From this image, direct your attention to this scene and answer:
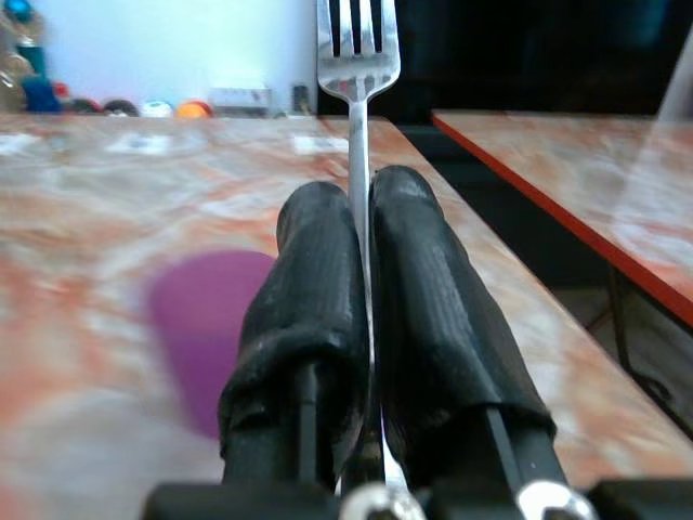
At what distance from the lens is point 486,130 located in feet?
2.80

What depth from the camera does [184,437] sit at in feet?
0.72

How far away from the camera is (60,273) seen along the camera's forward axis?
0.34 meters

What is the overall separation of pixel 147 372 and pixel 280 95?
1.10 m

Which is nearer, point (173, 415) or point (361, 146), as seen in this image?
point (361, 146)

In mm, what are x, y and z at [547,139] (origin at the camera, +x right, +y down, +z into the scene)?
(387, -232, 832)

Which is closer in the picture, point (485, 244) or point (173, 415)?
point (173, 415)

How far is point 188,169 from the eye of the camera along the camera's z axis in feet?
1.90

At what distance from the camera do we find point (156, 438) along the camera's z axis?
8.57 inches

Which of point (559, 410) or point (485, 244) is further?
point (485, 244)

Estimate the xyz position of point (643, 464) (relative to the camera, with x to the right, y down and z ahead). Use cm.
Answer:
(15.7, 10.8, 22.8)

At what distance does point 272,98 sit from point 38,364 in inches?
42.75

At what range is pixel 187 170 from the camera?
0.57 meters

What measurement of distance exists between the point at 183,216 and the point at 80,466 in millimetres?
289

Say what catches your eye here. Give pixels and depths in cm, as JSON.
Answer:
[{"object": "fork", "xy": [358, 72], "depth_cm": 12.3}]

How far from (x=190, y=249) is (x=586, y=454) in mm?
331

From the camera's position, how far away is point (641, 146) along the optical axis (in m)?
0.84

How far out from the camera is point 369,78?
12.3 cm
